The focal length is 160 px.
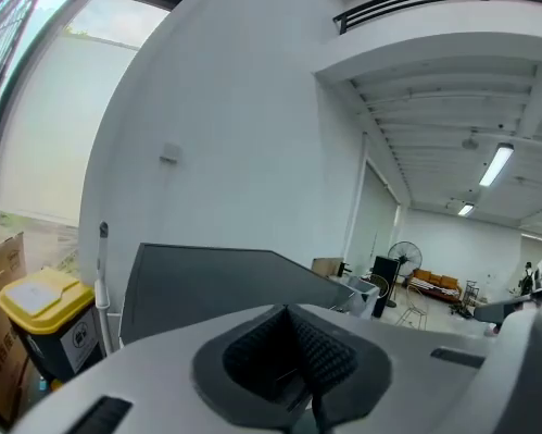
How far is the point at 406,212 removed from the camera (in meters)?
4.56

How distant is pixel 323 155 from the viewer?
1.40 metres

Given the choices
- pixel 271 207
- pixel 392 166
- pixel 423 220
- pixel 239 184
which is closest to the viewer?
pixel 239 184

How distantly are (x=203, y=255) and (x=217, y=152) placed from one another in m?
0.58

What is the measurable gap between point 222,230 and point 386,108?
2233 millimetres

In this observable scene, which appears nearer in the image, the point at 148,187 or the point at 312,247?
the point at 148,187

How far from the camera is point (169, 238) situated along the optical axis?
2.521 ft

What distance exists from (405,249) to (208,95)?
406.9 cm

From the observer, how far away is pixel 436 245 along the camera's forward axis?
11.992ft

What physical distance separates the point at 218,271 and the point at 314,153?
1.24m

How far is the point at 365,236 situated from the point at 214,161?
9.361 feet

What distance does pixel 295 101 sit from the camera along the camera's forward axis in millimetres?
1118

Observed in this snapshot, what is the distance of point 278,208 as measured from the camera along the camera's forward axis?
46.29 inches

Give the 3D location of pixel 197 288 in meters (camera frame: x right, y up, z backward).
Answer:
(-0.158, -0.149, -0.315)

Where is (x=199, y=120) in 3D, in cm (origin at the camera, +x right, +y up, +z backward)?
(-37.9, 50.8, -76.7)

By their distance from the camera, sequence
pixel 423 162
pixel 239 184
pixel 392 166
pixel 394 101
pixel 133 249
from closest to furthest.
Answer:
pixel 133 249 → pixel 239 184 → pixel 394 101 → pixel 423 162 → pixel 392 166

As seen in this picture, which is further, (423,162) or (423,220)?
(423,220)

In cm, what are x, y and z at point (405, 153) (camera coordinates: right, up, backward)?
(229.5, 113.2, -222.1)

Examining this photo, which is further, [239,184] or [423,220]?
[423,220]

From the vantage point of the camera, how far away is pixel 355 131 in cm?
172.5

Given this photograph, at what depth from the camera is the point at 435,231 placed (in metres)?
3.75

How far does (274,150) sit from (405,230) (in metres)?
5.74

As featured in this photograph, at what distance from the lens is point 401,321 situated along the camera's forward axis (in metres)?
2.04
